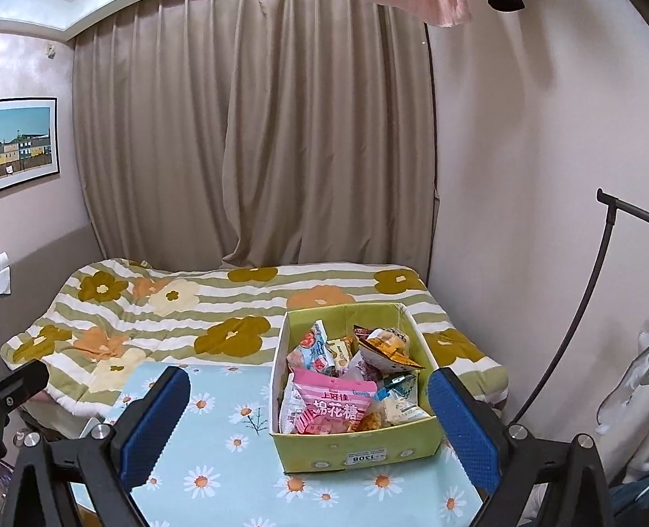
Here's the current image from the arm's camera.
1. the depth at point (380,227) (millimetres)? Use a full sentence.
Along the camera's viewing axis, point (380,227) is 1627 millimetres out.
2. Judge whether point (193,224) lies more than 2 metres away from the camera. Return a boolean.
false
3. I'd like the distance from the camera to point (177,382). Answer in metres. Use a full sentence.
From where the picture was taken, point (177,382) is about 0.093 metres away.
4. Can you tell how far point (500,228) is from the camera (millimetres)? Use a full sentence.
Point (500,228) is at a depth of 932 millimetres.
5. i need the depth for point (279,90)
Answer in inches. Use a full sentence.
The distance from the camera to point (279,90) is 50.9 inches.
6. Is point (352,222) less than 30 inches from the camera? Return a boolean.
false
